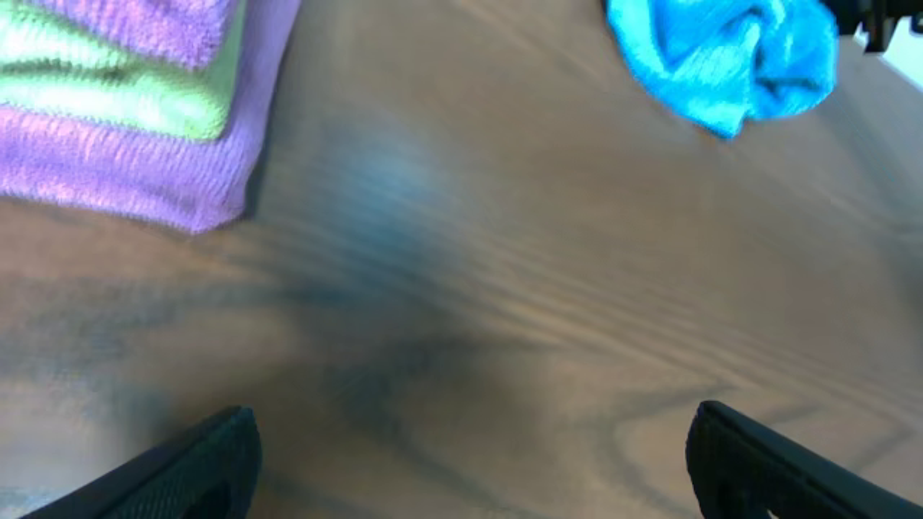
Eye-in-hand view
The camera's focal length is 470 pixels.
Prompt: Relative to the photo, should the purple cloth at [168, 180] be pushed down or up so it arrives at the blue cloth at [731, 58]?
Response: up

Prompt: in the image, relative to the green cloth at [75, 77], is the blue cloth at [731, 58] left or right?
Response: right

Prompt: If someone dragged the blue cloth at [731, 58] to the purple cloth at [168, 180], would that drag bring the object closer to the camera or farther from it?
Response: closer

Prompt: Judging by the photo, is the purple cloth at [168, 180] left of the gripper fingertips or right of them?
Response: left

Prompt: Toward the purple cloth at [168, 180], does the green cloth at [75, 77] need to move up or down in the image?
Response: down

Prompt: The green cloth at [75, 77] is staying where it is; to get the blue cloth at [731, 58] there, must it go farther from the camera or closer to it?
Response: closer

